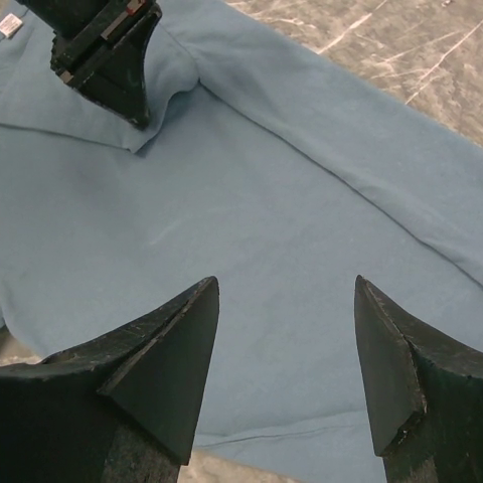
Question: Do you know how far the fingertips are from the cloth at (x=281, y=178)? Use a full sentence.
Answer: The Euclidean distance from the gripper fingertips to the cloth at (x=281, y=178) is 258 mm.

